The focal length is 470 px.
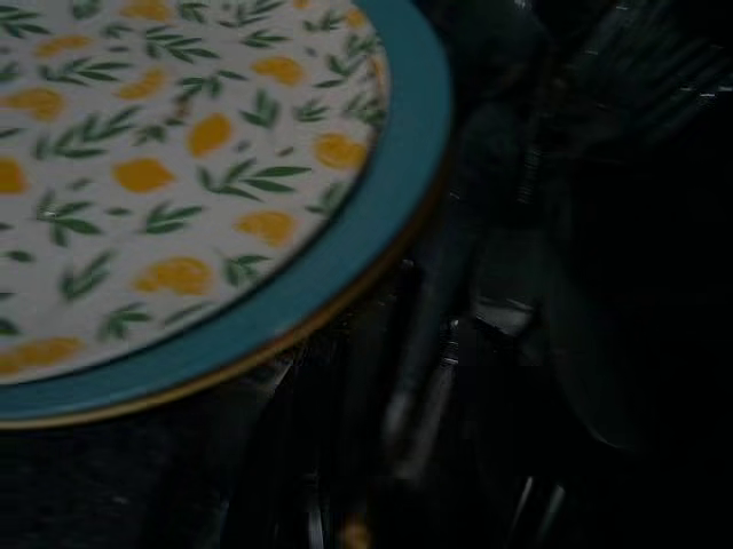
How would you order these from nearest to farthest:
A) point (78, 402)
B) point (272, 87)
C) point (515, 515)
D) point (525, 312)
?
point (515, 515) → point (78, 402) → point (525, 312) → point (272, 87)

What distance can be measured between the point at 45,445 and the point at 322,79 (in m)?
0.13

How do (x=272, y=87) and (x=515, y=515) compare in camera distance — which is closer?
(x=515, y=515)

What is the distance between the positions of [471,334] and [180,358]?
0.06 m

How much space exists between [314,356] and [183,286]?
0.04 meters

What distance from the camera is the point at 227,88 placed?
152mm

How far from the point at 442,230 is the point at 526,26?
106mm

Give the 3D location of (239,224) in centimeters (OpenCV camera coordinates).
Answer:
(-3.4, -1.2, 12.1)

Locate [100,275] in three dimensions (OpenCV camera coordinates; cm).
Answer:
(-6.6, 0.1, 11.4)

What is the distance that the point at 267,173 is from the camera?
131 millimetres

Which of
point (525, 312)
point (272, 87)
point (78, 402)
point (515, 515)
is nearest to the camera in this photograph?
point (515, 515)

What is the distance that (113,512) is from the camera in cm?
10.6

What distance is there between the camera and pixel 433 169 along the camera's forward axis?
130 millimetres

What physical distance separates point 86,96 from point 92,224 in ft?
0.18

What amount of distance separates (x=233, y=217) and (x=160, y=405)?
0.161 ft

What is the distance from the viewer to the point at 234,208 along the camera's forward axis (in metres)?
0.12

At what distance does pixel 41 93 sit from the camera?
0.501 ft

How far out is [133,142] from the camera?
0.462ft

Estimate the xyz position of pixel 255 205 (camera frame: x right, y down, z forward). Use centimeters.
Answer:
(-3.0, -1.8, 12.4)

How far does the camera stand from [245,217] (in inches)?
4.81

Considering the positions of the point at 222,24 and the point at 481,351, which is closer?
the point at 481,351

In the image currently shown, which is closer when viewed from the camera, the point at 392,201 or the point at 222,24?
the point at 392,201

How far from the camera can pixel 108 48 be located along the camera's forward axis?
0.540 feet
